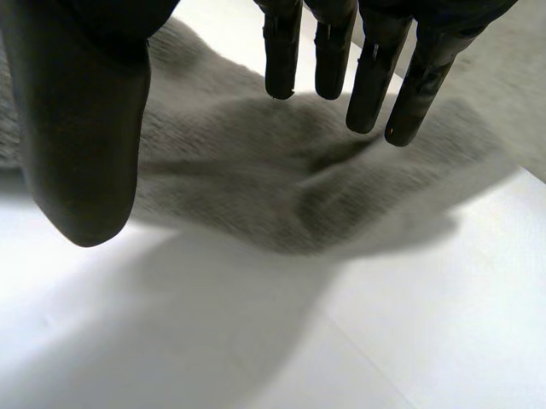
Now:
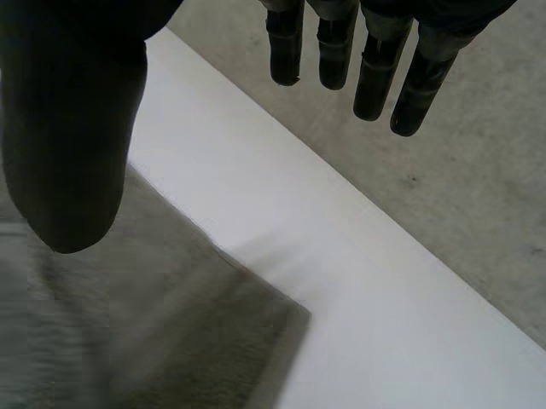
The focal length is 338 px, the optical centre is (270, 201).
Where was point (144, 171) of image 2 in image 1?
[211, 42]
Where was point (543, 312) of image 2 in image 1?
out of view
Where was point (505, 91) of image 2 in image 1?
out of view
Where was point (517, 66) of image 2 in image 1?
out of view
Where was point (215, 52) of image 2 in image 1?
out of view
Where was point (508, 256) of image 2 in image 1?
out of view
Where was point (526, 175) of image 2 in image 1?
out of view
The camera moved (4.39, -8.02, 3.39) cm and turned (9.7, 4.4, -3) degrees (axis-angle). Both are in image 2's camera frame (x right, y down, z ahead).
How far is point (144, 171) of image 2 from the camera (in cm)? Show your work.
Match in image 1: (211, 42)
Lens distortion: small
With the camera's turn undone = (211, 42) rotated by (-9.7, -4.4, 3) degrees = (195, 102)
Parallax in y = 102 - 171 = -69 px
Pixels from centre = 102 - 201 = -99 px
Depth = (focal length * move down - pixels from centre * move ahead) / parallax = (338 * (-8.02) - (-99) * 3.39) / (-69) = (-2710.76 - (-335.61)) / (-69) = -2375.15 / (-69) = 34.4 cm
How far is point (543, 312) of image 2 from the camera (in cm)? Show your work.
Match in image 1: out of view, so can't triangulate
Estimated depth: about 49.9 cm
